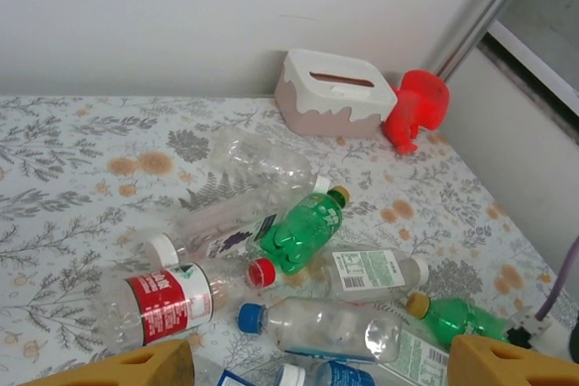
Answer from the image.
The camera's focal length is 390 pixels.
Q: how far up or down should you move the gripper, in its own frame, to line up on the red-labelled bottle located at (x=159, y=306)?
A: 144 millimetres down.
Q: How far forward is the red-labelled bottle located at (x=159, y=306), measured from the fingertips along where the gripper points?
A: 195 millimetres.
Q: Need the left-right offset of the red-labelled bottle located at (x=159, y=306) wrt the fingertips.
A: 136 millimetres left.
